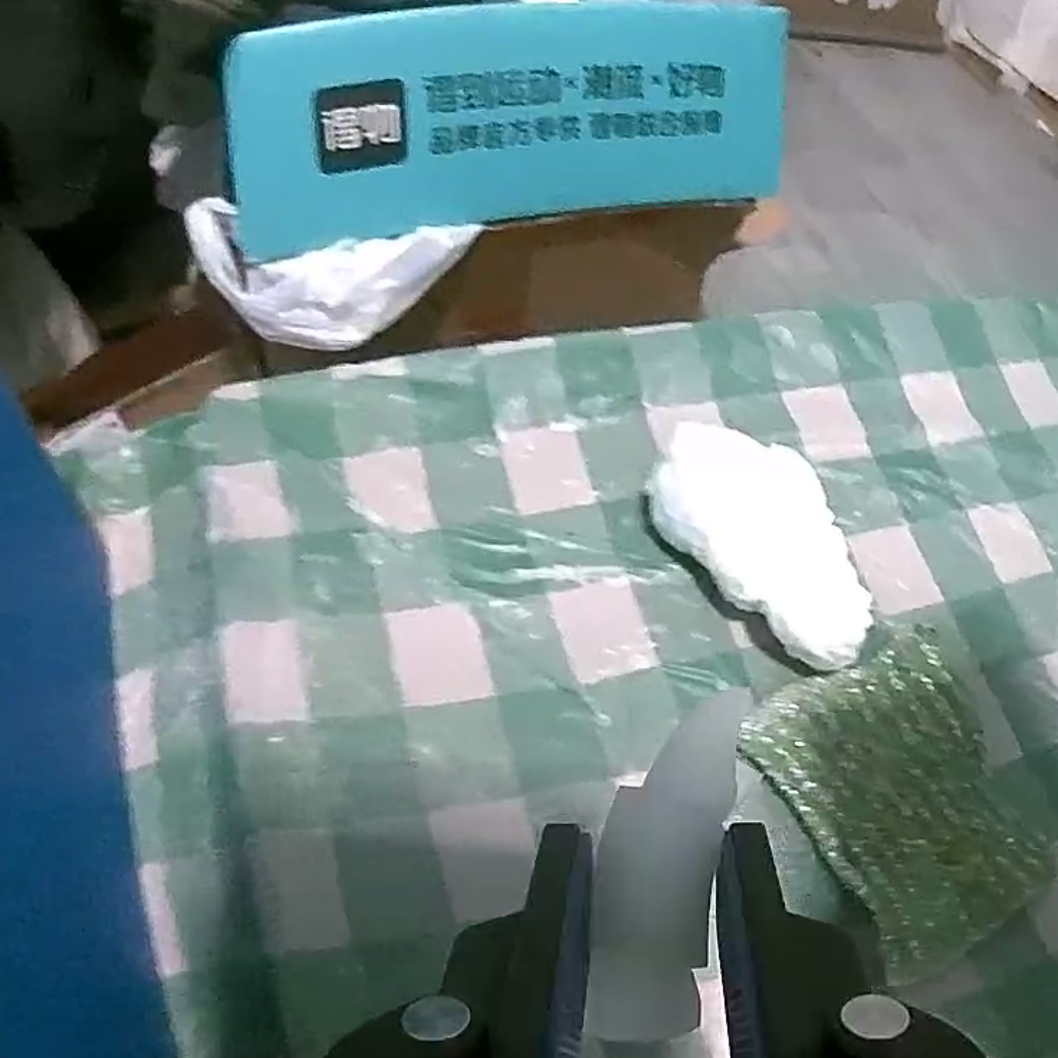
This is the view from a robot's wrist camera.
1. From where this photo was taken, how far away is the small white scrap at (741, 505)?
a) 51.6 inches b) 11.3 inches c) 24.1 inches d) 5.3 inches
b
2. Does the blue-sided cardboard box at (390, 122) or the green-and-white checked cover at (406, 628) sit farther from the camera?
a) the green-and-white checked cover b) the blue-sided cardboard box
b
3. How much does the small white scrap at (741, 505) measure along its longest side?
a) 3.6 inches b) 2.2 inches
a
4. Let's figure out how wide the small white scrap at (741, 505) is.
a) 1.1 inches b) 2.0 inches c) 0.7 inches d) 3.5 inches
b
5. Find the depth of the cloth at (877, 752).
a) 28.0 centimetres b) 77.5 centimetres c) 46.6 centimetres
a
